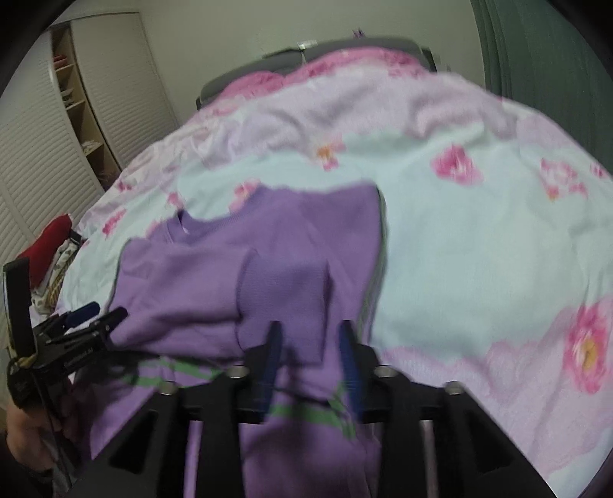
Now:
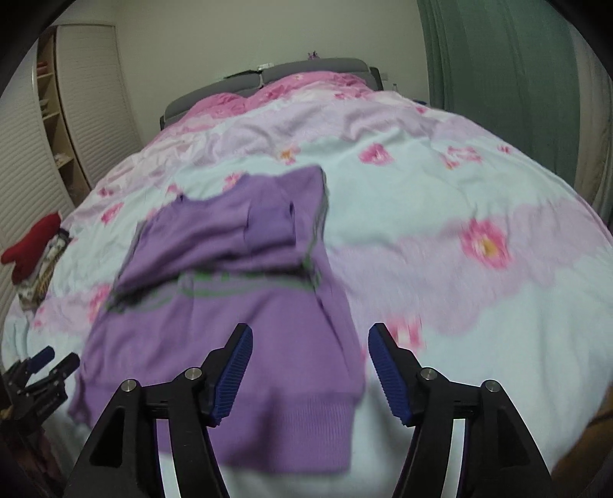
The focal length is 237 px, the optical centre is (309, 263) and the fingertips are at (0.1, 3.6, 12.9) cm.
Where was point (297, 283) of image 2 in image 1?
[322, 416]
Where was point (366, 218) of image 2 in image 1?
[445, 296]
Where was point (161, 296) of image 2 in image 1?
[143, 375]
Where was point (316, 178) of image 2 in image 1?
[369, 209]
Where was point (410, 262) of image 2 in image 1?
[496, 389]
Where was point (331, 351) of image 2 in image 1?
out of view
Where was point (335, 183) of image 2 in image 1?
[398, 212]
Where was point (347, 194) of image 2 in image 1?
[417, 236]
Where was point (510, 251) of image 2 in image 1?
[607, 359]
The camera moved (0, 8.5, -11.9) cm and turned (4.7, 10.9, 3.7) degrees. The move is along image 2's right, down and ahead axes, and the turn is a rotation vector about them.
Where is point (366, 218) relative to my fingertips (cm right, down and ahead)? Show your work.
In image 1: (445, 296)
Lens distortion: noticeable, but triangulation still works here
Corrected for the turn = (445, 296) rotated by (-4.7, -10.9, -3.7) degrees = (394, 306)
Parallax in y = 306 − 218 = 88 px
Pixels from centre = 306 − 263 = 43 px
Depth = (focal length × move down − pixels from centre × move ahead) ÷ parallax = (237 × 8.5 − 43 × (-11.9)) ÷ 88 = (2014.5 − (-511.7)) ÷ 88 = 2526.2 ÷ 88 = 28.7 cm
Right of the camera ≈ 7.1 cm
Down from the camera ≈ -5.6 cm
From the fingertips = (right, down, depth) − fingertips = (7.1, -5.6, 28.7) − (0.1, 3.6, 12.9) = (7.0, -9.2, 15.8) cm
Between the fingers? no
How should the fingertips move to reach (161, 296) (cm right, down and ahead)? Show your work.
In image 1: (143, 375)
Lens distortion: too large to triangulate
Estimated depth ≈ 24.5 cm
Right of the camera ≈ -17.9 cm
Down from the camera ≈ 4.0 cm
From the fingertips = (right, down, depth) − fingertips = (-17.9, 4.0, 24.5) − (0.1, 3.6, 12.9) = (-18.0, 0.4, 11.6) cm
Between the fingers? no
